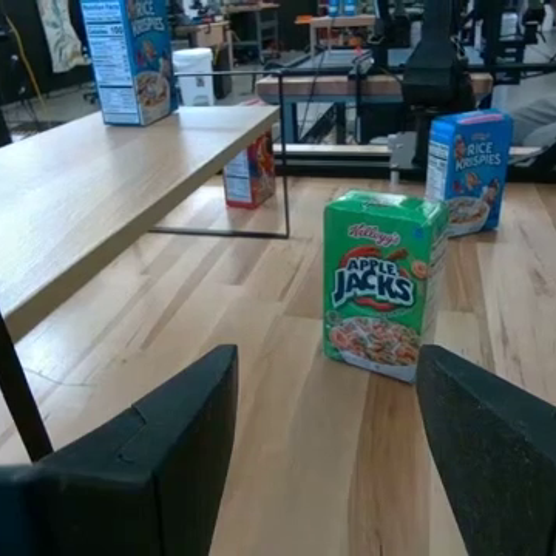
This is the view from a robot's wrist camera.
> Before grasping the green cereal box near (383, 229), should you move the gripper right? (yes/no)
yes
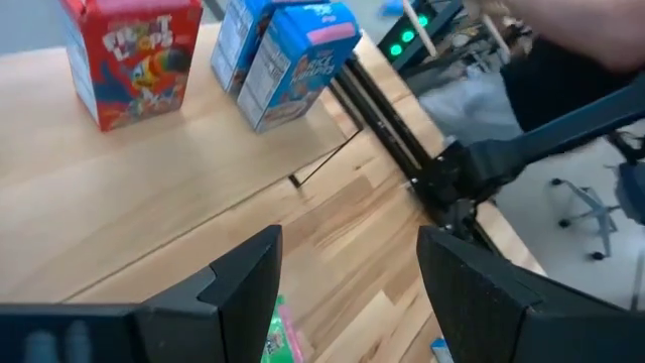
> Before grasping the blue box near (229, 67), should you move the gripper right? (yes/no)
no
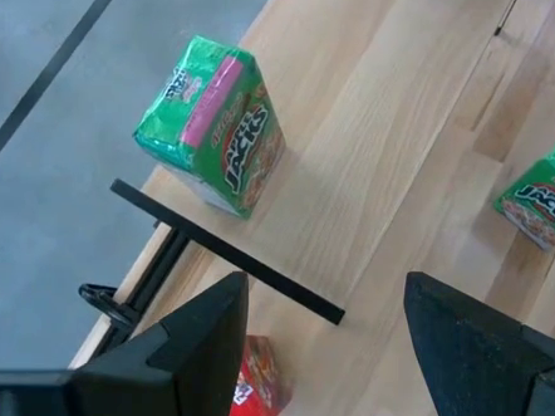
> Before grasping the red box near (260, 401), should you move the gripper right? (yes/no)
no
